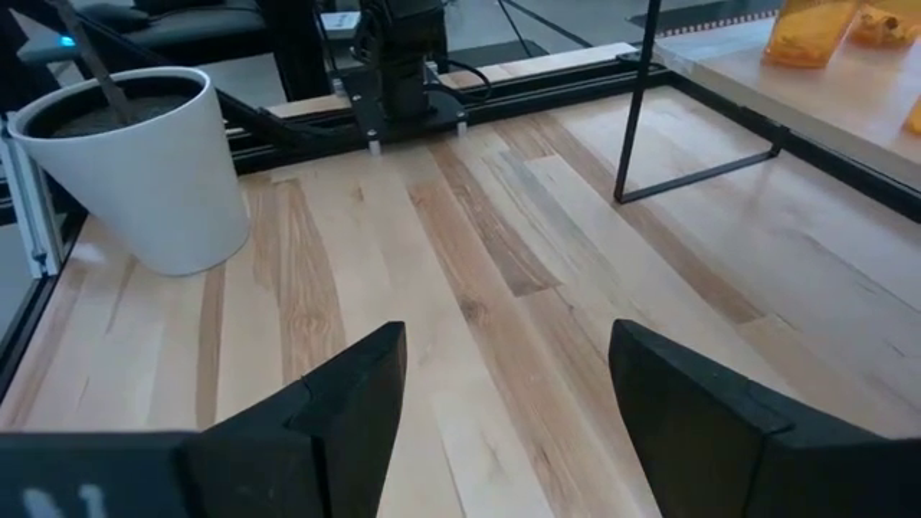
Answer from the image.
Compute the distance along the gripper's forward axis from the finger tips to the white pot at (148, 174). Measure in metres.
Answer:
0.240 metres
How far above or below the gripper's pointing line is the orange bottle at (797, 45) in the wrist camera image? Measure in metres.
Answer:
up by 0.082 metres
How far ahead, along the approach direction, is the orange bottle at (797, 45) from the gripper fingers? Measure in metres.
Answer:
0.231 metres
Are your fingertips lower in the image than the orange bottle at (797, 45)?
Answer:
yes
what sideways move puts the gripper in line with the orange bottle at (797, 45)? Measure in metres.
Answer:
right by 0.205 metres
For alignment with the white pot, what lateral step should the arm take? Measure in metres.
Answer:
left by 0.243 metres
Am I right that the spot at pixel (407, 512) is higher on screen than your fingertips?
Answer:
no
